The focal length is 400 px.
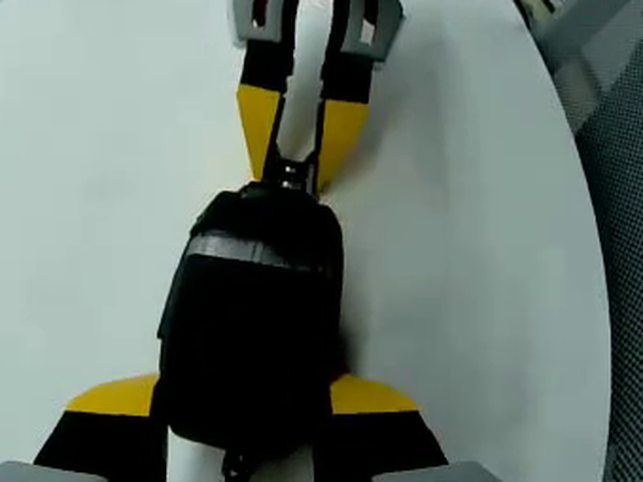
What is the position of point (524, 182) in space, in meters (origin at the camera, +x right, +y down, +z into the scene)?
(0.137, -0.035, 0.242)

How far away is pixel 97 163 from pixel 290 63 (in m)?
0.13

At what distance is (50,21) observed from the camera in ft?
0.87

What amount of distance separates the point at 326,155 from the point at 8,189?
0.19 metres

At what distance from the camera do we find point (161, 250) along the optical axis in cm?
18.7

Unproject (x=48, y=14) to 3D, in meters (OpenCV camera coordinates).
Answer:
(-0.255, -0.214, 0.271)

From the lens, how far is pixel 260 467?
0.15 metres

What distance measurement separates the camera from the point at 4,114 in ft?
0.69

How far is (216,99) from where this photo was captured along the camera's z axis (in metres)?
0.24

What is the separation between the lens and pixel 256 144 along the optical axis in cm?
19.0

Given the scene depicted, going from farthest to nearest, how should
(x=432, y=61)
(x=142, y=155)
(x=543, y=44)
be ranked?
1. (x=543, y=44)
2. (x=432, y=61)
3. (x=142, y=155)

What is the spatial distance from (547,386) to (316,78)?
24.0 centimetres

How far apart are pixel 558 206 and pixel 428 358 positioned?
14.4 cm

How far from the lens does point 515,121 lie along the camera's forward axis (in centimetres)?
26.8

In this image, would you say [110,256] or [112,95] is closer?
[110,256]

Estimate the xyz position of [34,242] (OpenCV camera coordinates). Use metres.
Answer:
(-0.152, 0.005, 0.176)

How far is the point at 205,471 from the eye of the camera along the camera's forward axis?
14.3 centimetres

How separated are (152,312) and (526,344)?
0.19 meters

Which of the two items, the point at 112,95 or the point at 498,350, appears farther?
the point at 112,95

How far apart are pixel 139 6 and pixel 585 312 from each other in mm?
415

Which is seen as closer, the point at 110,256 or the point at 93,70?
the point at 110,256

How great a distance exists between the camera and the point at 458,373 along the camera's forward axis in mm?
183

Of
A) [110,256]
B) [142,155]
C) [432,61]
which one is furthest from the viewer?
[432,61]
